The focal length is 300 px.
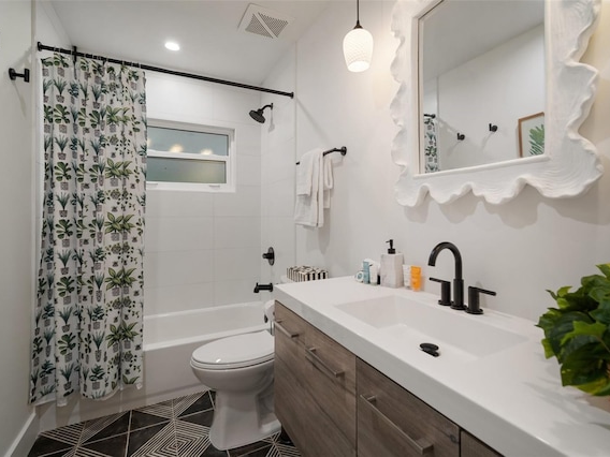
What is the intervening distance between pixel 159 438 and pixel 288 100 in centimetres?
243

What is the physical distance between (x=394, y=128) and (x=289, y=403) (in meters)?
1.31

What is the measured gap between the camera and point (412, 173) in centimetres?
126

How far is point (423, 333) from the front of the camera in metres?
1.10

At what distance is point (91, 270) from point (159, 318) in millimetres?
937

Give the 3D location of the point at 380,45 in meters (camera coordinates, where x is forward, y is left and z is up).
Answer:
(1.46, -0.37, 0.89)

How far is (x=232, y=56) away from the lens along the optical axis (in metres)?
2.50

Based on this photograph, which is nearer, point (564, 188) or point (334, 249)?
point (564, 188)

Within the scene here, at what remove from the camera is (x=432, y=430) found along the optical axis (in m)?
0.61

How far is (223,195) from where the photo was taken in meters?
2.90

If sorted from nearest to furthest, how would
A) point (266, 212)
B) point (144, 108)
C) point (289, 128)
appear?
point (144, 108)
point (289, 128)
point (266, 212)

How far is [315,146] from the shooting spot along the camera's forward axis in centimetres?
208

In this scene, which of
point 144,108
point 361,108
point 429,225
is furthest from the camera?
point 144,108

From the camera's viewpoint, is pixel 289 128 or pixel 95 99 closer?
pixel 95 99

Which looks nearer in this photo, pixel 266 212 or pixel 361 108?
pixel 361 108

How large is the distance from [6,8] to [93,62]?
1.51 ft

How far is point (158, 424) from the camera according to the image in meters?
1.83

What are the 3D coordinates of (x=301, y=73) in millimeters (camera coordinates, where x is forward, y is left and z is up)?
(2257, 25, 1161)

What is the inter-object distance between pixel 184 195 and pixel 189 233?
0.34m

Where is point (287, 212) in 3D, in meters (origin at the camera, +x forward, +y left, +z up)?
(2.52, 0.14, 0.13)

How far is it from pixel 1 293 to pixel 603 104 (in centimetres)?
225

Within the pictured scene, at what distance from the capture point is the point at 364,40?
1.34 m

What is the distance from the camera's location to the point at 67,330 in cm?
177
